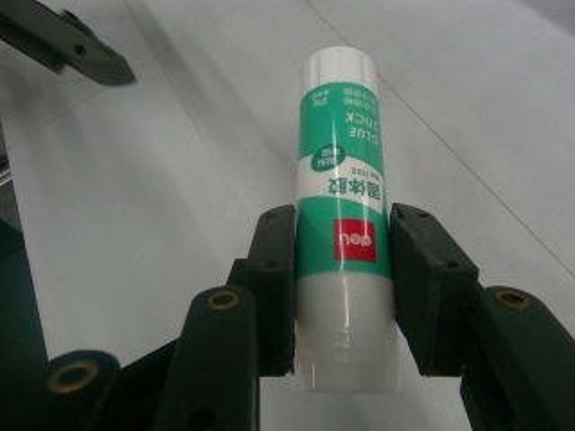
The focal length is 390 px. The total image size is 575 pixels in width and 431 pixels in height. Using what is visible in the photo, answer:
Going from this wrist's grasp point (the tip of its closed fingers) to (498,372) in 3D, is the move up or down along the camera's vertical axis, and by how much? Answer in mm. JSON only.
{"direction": "down", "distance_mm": 17}

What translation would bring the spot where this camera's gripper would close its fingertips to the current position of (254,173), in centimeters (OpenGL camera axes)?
(-3.1, 2.7, -7.8)

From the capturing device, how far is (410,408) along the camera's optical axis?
132mm

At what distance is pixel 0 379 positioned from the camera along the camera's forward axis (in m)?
0.30

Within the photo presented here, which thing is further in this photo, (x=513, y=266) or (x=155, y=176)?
(x=155, y=176)

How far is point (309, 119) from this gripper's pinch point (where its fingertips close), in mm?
36

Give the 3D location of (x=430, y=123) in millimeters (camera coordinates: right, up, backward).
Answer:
(65, 42, -175)

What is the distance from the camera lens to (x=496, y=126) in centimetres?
16.5

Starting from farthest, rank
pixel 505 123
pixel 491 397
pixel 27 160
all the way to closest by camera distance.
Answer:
pixel 27 160 > pixel 505 123 > pixel 491 397

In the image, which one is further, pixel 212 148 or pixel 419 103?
pixel 212 148

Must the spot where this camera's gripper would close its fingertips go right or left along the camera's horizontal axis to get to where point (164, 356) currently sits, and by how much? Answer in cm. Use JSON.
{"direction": "left", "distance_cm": 3.5}

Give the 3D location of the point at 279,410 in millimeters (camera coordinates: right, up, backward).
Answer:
(-3, -72, -145)

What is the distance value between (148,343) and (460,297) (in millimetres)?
142

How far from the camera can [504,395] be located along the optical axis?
0.06 metres

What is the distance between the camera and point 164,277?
0.594 feet

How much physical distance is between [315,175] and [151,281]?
4.89 inches

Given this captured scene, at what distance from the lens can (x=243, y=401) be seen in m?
0.05

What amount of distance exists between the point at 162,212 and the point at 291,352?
0.14 metres

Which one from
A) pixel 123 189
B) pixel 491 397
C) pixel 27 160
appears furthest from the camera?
pixel 27 160

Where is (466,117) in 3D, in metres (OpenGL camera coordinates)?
(0.080, 0.044, -0.171)

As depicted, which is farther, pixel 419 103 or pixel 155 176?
pixel 155 176

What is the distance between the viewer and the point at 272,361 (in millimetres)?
71

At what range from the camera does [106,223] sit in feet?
0.66

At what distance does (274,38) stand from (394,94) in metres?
0.08

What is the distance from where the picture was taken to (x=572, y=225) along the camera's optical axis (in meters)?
0.14

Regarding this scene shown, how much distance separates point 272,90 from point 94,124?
108mm

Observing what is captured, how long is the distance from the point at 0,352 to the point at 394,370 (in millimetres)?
338
